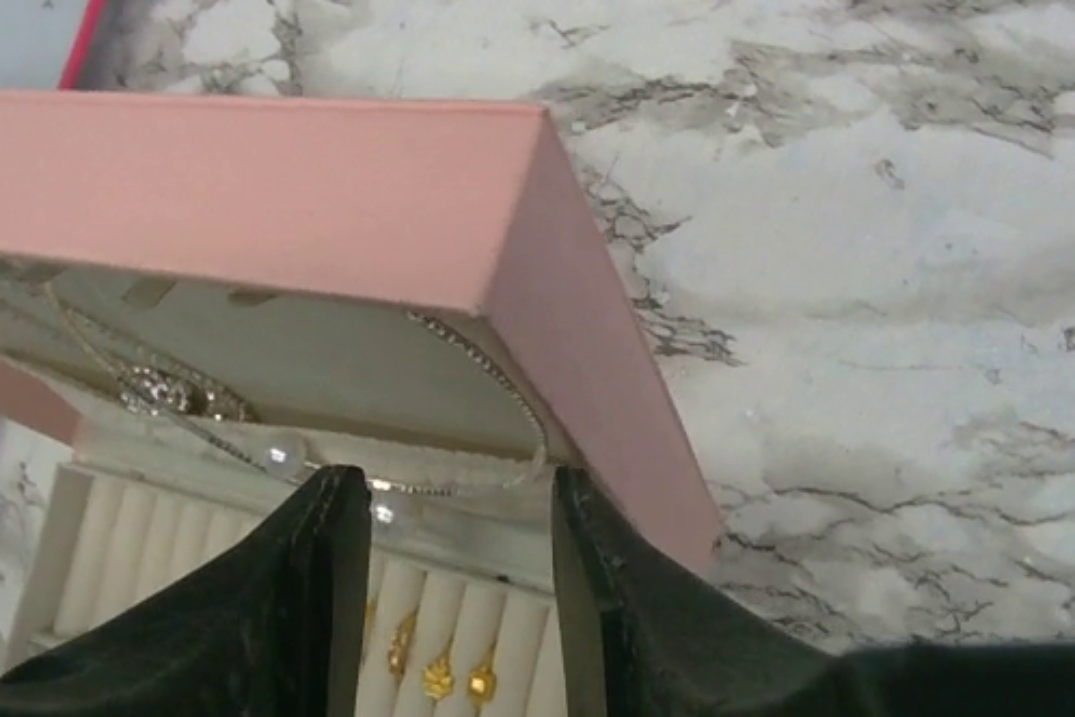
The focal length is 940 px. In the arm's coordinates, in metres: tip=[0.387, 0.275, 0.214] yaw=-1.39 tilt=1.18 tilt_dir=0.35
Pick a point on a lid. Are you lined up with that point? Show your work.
Lid: at (322, 253)
Where the gripper would land if lowered straight down: (692, 562)
Gap right in the picture ≈ 0.006 m (measured in the arm's xy plane; from this camera angle, the point appears left of the landing spot)
Gap up in the picture ≈ 0.020 m
Picture right, in the arm's axes = (cos(yaw), sin(yaw)) = (cos(-1.39), sin(-1.39)) = (0.180, -0.984)
Picture up, in the arm's axes = (-sin(yaw), cos(yaw)) = (0.984, 0.180)
Move = gap right × picture right + gap up × picture up = 0.006 × (0.180, -0.984) + 0.020 × (0.984, 0.180) = (0.021, -0.002) m
New position = tip + move = (0.387, 0.275) + (0.021, -0.002) = (0.408, 0.273) m
Length of the move = √(0.021² + (-0.002)²) = 0.021 m
Lined up (within 0.02 m)? 0.021 ≥ 0.02, so no
